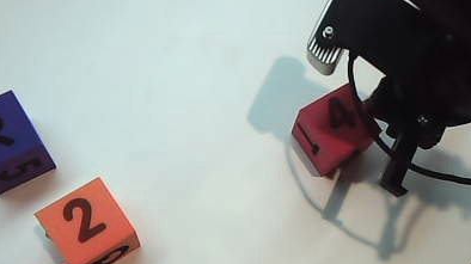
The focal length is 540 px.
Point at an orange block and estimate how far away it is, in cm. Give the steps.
Position in the image: (86, 222)
Edges: (67, 194), (110, 263)
Size in the image = sqrt((110 - 67)^2 + (263 - 194)^2) = 81 px
Real size: about 6.1 cm
Distance = focal length * real size / size in the image = 540 * 6.1 / 81 = 40.7 cm
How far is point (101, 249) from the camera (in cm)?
38.2
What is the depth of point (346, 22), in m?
0.359
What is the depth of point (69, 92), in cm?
46.9
